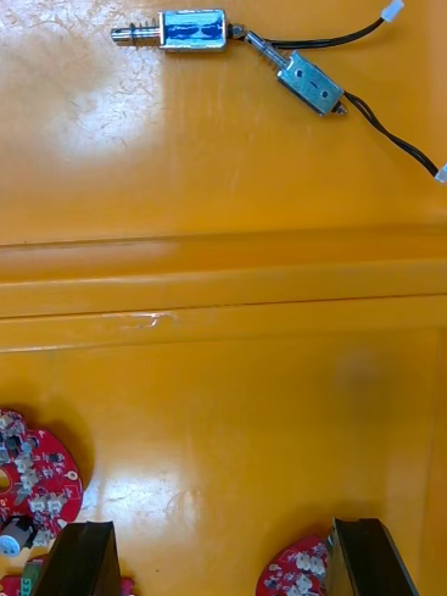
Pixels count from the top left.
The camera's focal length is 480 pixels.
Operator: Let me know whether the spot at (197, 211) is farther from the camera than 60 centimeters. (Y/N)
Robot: N
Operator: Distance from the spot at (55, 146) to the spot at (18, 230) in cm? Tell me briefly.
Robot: roughly 4.7 centimeters
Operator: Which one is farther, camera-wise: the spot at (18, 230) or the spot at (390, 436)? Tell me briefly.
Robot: The spot at (390, 436), by depth.
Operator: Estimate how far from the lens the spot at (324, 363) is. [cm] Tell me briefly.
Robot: Looks like 27.3 centimeters.
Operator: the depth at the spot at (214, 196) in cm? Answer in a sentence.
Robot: It's roughly 24.7 centimeters from the lens.
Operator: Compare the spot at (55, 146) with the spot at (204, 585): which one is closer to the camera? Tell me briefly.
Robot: The spot at (55, 146), I think.
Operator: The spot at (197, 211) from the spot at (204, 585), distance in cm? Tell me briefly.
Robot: Just about 24.7 centimeters.
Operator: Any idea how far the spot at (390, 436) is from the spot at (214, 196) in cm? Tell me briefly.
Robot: 17.8 centimeters or so.
